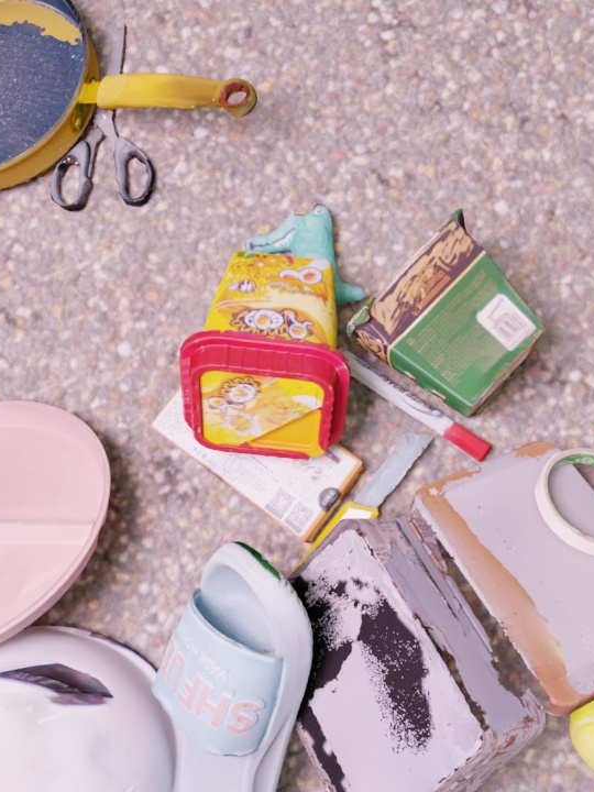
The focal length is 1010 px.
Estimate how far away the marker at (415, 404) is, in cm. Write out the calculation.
Edges: (339, 351), (490, 451)
Real size across the line of sight ≈ 14.0 cm
Size in pixels = √((490 - 339)² + (451 - 351)²) = 181 px
Depth = focal length · real size / size in pixels = 1010 · 14.0 / 181 = 78.1 cm
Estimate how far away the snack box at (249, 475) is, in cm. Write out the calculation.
Edges: (179, 391), (338, 505)
Real size across the line of sight ≈ 15.0 cm
Size in pixels = √((338 - 179)² + (505 - 391)²) = 196 px
Depth = focal length · real size / size in pixels = 1010 · 15.0 / 196 = 77.3 cm
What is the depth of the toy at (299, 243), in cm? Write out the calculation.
Edges: (317, 204), (357, 301)
Real size across the line of sight ≈ 8.4 cm
Size in pixels = √((357 - 317)² + (301 - 204)²) = 105 px
Depth = focal length · real size / size in pixels = 1010 · 8.4 / 105 = 80.8 cm
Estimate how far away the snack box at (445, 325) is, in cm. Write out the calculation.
Edges: (462, 213), (347, 332)
Real size across the line of sight ≈ 12.2 cm
Size in pixels = √((462 - 347)² + (332 - 213)²) = 165 px
Depth = focal length · real size / size in pixels = 1010 · 12.2 / 165 = 74.7 cm
